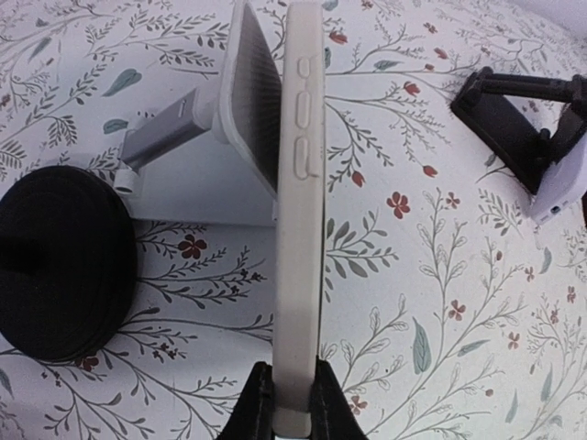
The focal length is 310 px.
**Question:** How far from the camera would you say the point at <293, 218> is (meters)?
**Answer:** Looks like 0.080m.

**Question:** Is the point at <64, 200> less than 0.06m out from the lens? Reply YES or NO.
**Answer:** NO

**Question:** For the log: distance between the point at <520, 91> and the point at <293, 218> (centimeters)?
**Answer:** That's roughly 23.0cm.

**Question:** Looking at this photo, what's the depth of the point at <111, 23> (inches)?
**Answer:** It's about 8.1in away.

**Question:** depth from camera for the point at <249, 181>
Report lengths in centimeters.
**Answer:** The camera is 17.4cm from the point at <249, 181>.

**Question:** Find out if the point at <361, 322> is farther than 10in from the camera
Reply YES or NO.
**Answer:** NO

